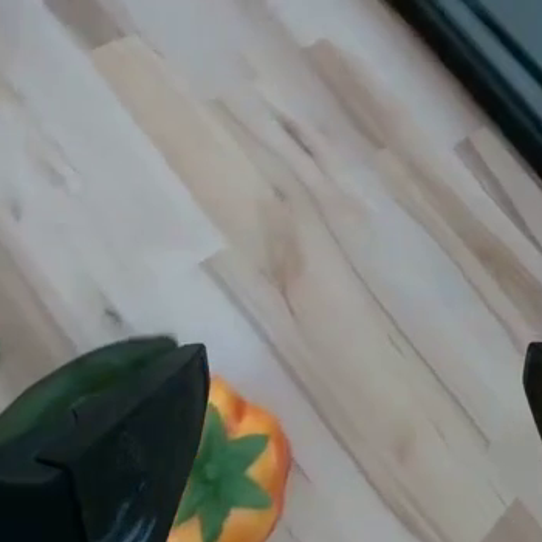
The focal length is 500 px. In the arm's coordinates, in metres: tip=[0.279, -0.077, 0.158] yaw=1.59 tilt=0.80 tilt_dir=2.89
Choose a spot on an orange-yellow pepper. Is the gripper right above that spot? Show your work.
Orange-yellow pepper: pixel (229, 511)
Where the gripper would land: (278, 427)
Gap right in the picture ≈ -0.019 m
Gap up in the picture ≈ -0.032 m
Picture right, in the arm's axes = (cos(yaw), sin(yaw)) = (cos(1.59), sin(1.59)) = (-0.019, 1.000)
Picture up, in the arm's axes = (-sin(yaw), cos(yaw)) = (-1.000, -0.019)
Move = gap right · picture right + gap up · picture up = -0.019 · (-0.019, 1.000) + (-0.032) · (-1.000, -0.019) = (0.032, -0.018) m
Goal = tip + move = (0.279, -0.077) + (0.032, -0.018) = (0.311, -0.095) m
Distance to move = √(0.032² + (-0.018)²) = 0.037 m
Lined up (within 0.02 m)? 0.037 ≥ 0.02, so no
